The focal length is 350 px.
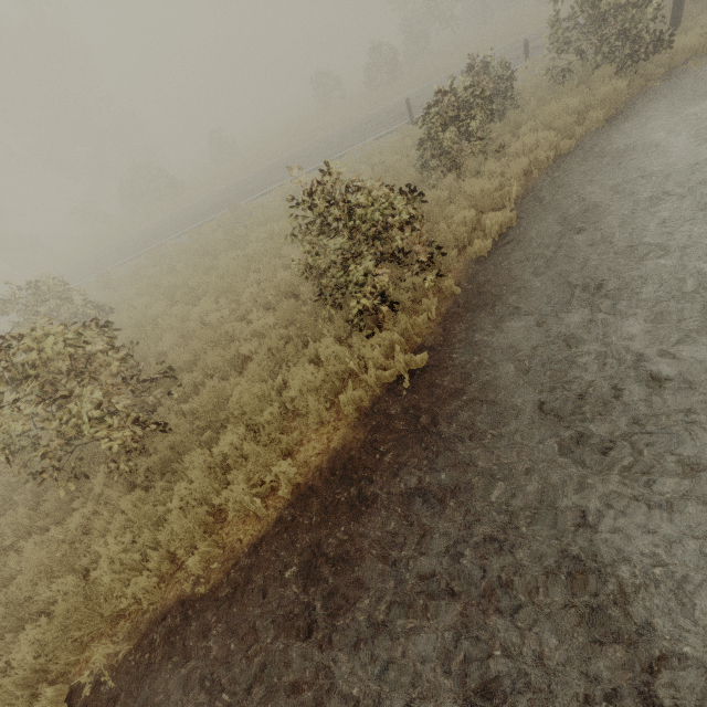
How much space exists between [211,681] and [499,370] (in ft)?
15.2

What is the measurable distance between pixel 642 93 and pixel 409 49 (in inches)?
1058

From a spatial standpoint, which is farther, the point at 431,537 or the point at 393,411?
the point at 393,411

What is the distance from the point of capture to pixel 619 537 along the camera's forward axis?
3.05m

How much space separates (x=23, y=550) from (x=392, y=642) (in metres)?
5.53

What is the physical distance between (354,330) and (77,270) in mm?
23042

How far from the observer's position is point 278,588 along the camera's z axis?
3.80m

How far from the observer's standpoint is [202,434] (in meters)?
6.14

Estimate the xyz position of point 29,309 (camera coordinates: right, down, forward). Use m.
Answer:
(-9.67, -1.30, 10.54)

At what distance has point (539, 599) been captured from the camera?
2959 millimetres

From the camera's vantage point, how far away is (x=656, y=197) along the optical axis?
6.12 m

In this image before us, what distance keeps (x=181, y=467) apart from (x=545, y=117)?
11.5 m

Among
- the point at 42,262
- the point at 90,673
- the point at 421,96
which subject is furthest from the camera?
the point at 42,262

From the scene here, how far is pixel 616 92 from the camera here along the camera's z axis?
28.1 ft

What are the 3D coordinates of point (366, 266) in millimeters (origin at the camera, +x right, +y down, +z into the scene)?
(187, -1274, 5191)

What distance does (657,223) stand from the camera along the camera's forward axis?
5.64m

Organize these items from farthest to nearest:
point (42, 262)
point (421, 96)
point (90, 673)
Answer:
point (42, 262), point (421, 96), point (90, 673)

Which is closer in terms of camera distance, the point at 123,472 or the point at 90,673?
the point at 90,673

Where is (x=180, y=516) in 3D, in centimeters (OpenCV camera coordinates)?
(-210, 198, 429)

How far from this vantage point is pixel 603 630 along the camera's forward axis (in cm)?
270

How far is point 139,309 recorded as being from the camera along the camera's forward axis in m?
11.6

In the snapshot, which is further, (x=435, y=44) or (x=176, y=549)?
(x=435, y=44)

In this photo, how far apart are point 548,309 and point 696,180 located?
12.8ft
